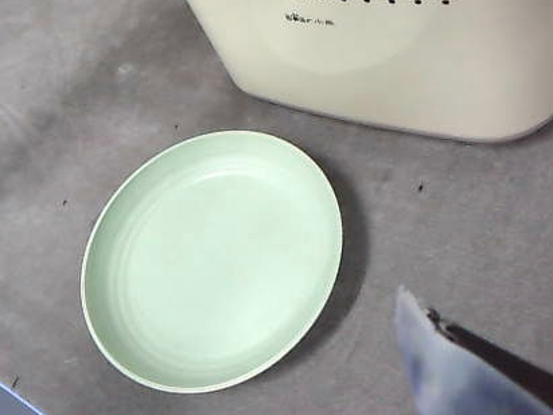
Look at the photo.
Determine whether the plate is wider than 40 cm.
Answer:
no
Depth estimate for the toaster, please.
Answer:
around 30.6 cm
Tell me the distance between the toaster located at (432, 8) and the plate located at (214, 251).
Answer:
around 21.9 cm
